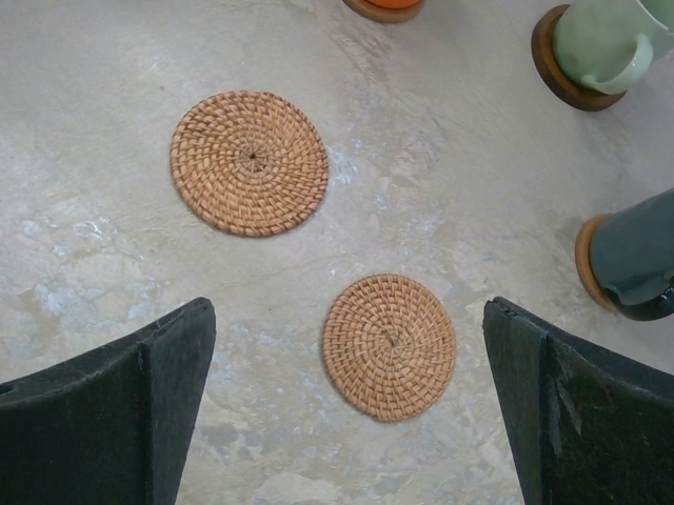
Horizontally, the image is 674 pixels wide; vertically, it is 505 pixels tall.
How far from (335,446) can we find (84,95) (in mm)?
279

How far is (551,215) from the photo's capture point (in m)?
0.384

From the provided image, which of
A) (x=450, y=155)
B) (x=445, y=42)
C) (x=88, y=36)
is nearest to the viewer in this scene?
(x=88, y=36)

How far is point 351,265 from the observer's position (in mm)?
323

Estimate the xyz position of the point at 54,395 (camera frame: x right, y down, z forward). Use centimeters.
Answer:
(-4.5, 2.3, 7.3)

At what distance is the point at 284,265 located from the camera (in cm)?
31.0

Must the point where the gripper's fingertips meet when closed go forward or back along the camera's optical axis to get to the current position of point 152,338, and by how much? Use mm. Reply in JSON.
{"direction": "back", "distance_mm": 42}

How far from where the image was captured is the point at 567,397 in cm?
9.1

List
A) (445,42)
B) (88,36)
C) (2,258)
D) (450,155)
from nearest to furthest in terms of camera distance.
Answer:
1. (2,258)
2. (88,36)
3. (450,155)
4. (445,42)

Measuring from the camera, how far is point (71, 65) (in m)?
0.303

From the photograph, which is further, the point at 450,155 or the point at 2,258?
the point at 450,155

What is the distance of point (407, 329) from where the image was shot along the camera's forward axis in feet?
1.046

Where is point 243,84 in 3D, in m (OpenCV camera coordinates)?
(-0.067, -0.121, 0.333)

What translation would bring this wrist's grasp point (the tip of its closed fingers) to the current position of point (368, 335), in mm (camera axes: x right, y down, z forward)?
(17, 39, 161)

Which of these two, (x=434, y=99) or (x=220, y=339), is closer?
(x=220, y=339)

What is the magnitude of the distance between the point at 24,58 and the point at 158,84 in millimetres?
79

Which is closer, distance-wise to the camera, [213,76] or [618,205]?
[213,76]

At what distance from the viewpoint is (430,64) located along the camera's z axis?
386mm

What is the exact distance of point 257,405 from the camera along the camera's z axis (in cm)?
28.5

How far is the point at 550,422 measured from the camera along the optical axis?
0.098m

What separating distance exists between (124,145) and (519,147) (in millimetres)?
311

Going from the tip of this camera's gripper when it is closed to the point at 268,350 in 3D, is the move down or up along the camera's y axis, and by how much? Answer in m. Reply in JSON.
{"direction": "down", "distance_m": 0.046}

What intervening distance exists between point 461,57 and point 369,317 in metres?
0.248

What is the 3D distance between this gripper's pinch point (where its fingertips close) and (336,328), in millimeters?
160

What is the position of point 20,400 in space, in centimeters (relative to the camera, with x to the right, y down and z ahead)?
(-4.7, 2.2, 6.9)

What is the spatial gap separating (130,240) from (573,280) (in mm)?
340

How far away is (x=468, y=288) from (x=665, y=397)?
284 mm
